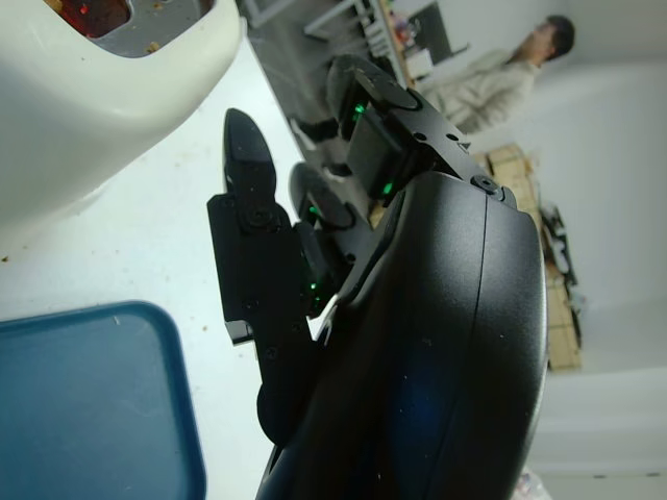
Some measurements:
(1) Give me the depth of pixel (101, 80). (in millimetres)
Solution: 71 mm or so.
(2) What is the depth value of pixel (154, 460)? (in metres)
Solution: Roughly 0.202 m from the viewpoint.
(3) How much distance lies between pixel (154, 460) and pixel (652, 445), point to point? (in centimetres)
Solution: My estimate is 416.6 cm.
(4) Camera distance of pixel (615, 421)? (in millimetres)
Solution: Pixel (615, 421) sits about 2696 mm away.
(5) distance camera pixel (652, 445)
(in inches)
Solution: Around 101.5 in.
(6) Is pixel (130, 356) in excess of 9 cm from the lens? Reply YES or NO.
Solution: YES
